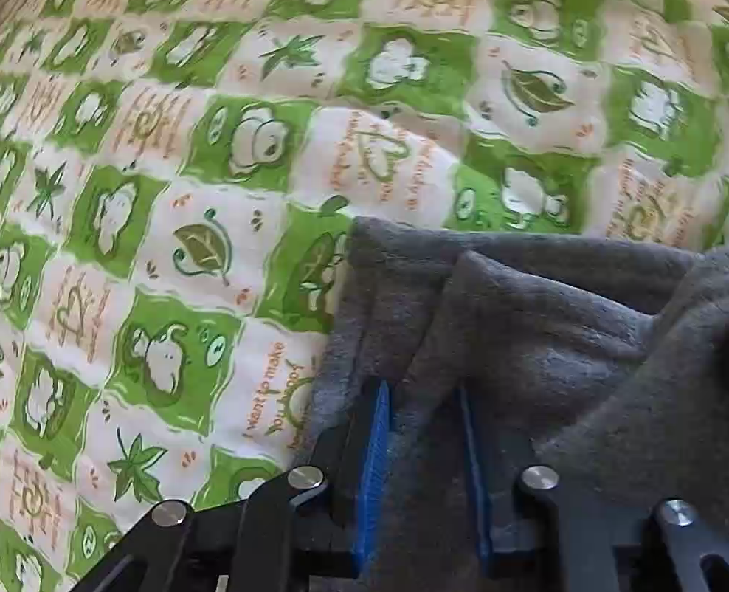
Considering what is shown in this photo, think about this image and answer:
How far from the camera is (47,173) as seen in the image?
0.656 feet

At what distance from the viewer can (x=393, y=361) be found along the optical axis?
5.78 inches

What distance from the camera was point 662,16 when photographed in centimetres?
15.8

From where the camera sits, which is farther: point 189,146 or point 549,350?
point 189,146

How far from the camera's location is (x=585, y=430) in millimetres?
114

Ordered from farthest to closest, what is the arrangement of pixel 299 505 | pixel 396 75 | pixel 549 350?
pixel 396 75
pixel 549 350
pixel 299 505

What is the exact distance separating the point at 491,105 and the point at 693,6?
136mm

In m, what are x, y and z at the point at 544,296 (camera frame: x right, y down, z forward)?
(0.054, 0.000, 0.128)

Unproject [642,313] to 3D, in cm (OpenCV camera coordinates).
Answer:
(8.9, 0.7, 12.7)

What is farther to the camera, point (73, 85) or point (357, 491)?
point (73, 85)

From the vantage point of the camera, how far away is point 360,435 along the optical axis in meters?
0.102

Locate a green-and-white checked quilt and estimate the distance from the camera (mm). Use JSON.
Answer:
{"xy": [354, 69], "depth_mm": 182}

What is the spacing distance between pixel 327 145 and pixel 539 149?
0.274 ft

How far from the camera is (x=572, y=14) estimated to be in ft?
0.556

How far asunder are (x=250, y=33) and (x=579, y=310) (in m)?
0.198

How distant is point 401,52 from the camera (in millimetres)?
180

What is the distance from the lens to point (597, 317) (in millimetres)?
123

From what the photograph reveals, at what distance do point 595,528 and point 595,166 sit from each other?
13.7 centimetres
